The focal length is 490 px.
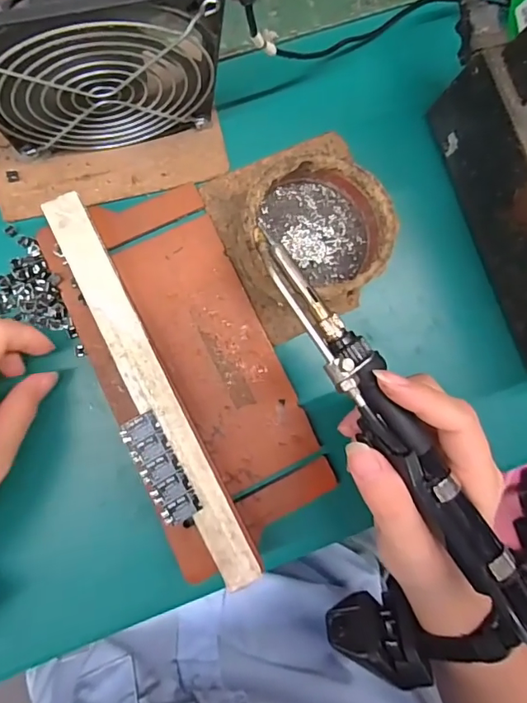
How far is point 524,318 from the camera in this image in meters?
0.303

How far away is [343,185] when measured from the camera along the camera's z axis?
29.7 cm

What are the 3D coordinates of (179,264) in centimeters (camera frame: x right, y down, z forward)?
(-5.2, -5.5, 28.5)

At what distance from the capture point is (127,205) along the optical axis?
0.284 m

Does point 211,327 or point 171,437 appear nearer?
point 171,437

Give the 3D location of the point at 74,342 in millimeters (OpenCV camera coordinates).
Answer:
(-113, -8, 278)

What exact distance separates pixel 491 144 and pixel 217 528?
0.252 metres

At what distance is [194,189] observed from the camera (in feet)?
0.952

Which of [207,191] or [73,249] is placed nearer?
[73,249]

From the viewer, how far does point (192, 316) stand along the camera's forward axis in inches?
11.22

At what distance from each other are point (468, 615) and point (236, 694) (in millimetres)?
133

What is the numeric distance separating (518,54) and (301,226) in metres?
0.139

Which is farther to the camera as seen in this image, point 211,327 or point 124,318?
point 211,327

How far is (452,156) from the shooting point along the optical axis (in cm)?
30.5

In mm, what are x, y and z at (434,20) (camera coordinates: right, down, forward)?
(113, -224, 312)

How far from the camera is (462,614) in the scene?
28.7 centimetres

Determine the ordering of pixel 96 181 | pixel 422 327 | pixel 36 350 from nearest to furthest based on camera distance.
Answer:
pixel 36 350 → pixel 96 181 → pixel 422 327

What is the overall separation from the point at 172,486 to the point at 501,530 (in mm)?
499

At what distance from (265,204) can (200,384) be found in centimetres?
11.8

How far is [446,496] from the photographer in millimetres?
228

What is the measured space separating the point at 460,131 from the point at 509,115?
0.039 metres

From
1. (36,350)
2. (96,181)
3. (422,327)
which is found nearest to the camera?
(36,350)

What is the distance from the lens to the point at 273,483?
0.291 metres
